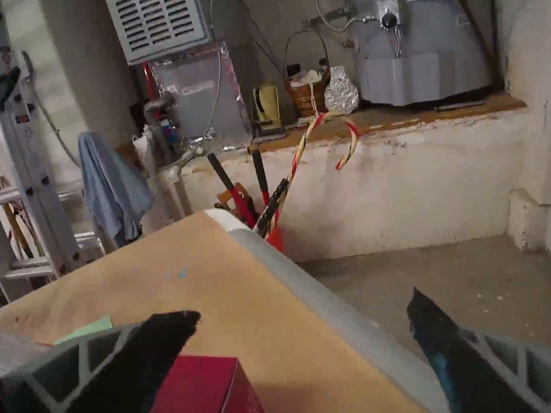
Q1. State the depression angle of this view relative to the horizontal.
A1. Around 28°.

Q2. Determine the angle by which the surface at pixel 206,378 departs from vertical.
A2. Around 88°.

